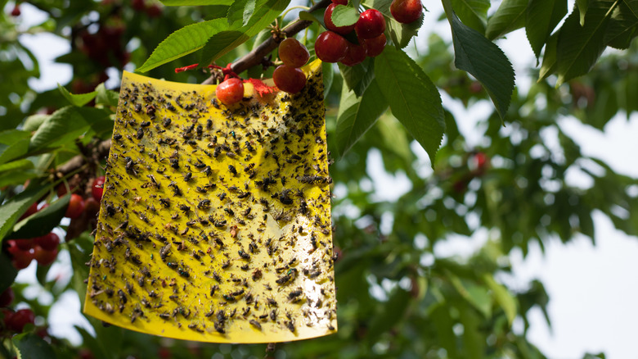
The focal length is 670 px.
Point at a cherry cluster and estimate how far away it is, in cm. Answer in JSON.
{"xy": [291, 65], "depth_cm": 50.4}
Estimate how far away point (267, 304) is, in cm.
43.8
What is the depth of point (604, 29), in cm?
54.4
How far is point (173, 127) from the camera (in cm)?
50.4
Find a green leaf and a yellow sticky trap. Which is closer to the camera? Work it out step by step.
Green leaf: at (411, 97), depth: about 53.6 cm
Yellow sticky trap: at (217, 216), depth: about 47.0 cm
Comparison: 47.0 < 53.6
Closer to the camera: yellow sticky trap
